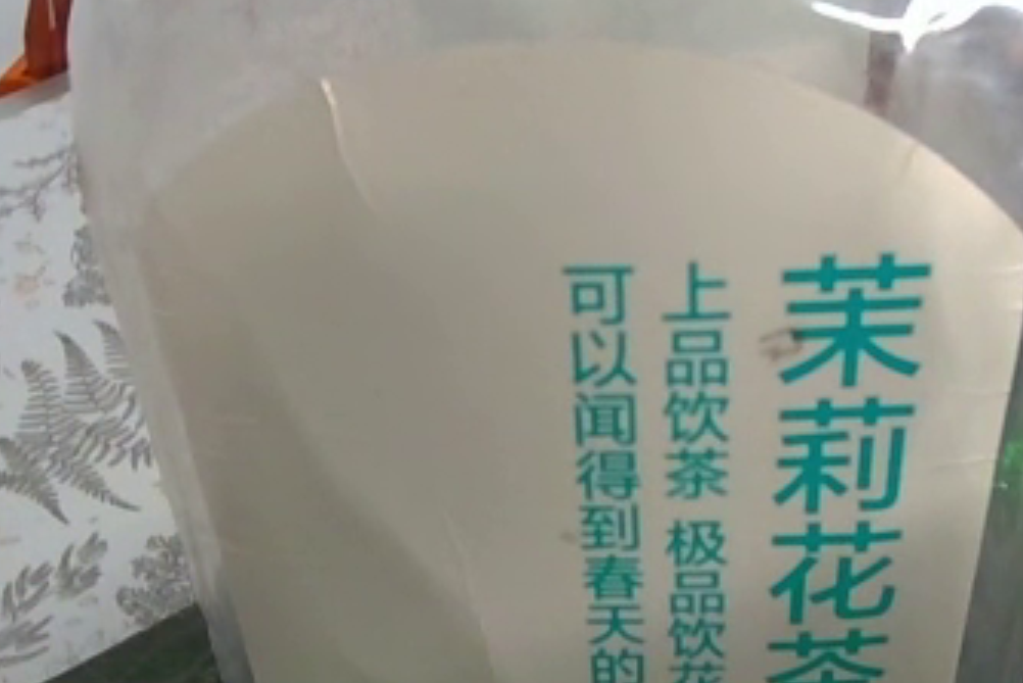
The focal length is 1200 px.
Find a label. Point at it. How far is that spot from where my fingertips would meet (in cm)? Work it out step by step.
Where the fingertips would meet: at (635, 515), depth ≈ 14.9 cm
Label: at (586, 359), depth ≈ 6.0 cm
Ahead = object depth - fingertip depth = 6.0 - 14.9 = -8.9 cm
Right of the fingertips ≈ -0.3 cm
Down from the fingertips ≈ -1.9 cm
Straight-line distance = √(ahead² + right² + down²) = √((-8.9)² + (-0.3)² + (-1.9)²) = 9.1 cm
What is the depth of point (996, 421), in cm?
6.3
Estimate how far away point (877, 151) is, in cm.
5.7
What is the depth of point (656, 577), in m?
0.07
